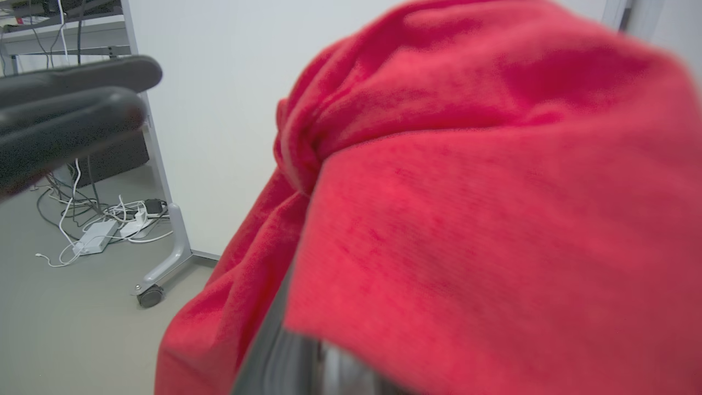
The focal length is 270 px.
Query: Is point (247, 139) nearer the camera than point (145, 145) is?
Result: yes
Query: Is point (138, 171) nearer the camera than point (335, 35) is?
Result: no
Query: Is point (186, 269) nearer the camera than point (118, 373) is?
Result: no
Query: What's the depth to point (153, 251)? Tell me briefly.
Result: 40.0 inches.
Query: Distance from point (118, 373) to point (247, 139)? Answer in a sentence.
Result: I'd say 24.7 inches.
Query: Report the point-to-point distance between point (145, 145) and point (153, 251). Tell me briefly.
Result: About 56.2 inches.
